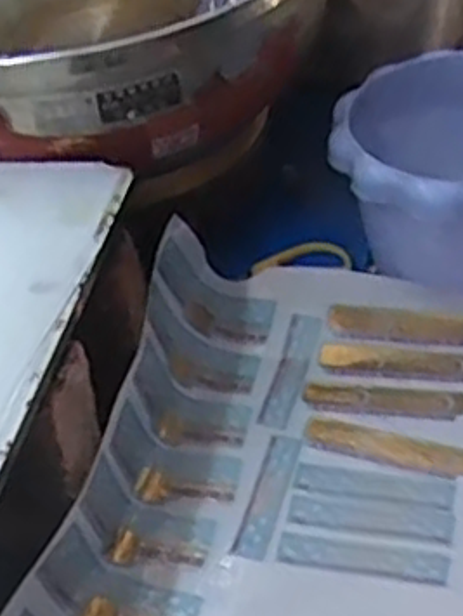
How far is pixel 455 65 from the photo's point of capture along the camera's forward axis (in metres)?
0.622

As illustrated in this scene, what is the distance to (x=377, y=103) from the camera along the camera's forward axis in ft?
2.003

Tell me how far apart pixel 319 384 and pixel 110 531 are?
0.512 ft

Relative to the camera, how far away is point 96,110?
0.515 m

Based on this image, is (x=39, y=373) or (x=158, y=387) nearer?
(x=39, y=373)

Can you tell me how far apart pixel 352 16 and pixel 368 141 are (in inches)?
6.88

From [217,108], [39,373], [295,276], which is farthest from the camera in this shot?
[295,276]

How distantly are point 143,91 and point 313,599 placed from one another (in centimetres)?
27.3

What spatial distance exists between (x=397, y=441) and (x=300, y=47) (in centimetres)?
23.0

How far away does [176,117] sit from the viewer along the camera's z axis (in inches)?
20.94

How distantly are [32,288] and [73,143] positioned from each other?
0.107 meters

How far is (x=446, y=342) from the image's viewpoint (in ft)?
1.932

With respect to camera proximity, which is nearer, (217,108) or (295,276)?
(217,108)

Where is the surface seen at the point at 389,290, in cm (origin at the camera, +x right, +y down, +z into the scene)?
(9.5, -1.0, 59.4)

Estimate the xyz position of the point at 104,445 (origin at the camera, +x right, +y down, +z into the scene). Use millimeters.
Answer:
(-65, 70, 496)

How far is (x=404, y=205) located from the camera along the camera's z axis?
1.756 ft

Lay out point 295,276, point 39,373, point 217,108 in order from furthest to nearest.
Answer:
point 295,276
point 217,108
point 39,373

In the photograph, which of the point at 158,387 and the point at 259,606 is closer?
the point at 259,606

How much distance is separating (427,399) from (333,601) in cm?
14.1

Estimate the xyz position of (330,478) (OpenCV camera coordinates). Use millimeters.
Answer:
(53, 92, 527)

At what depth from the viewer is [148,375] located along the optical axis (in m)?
0.542

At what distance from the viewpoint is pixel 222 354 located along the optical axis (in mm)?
598

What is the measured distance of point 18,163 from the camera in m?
0.536
